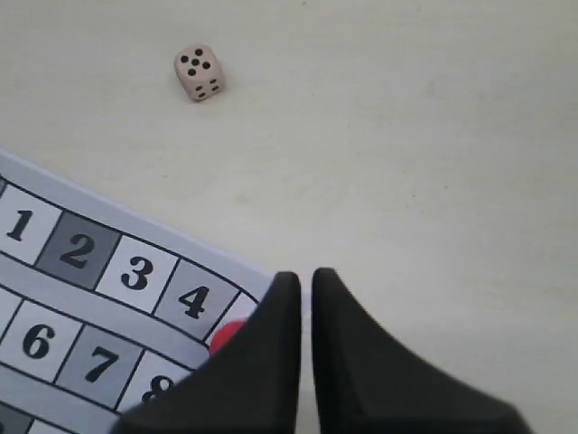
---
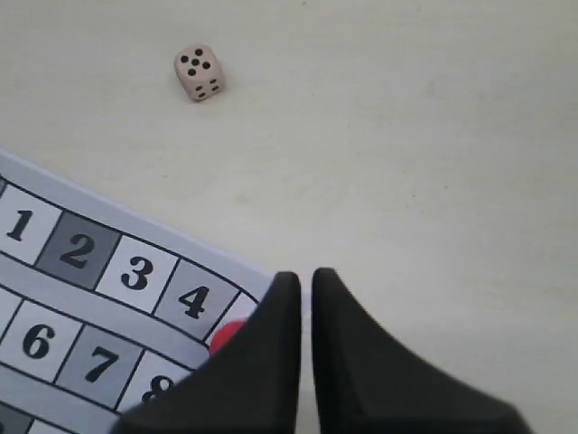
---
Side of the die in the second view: left.
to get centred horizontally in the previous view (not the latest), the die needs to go right.
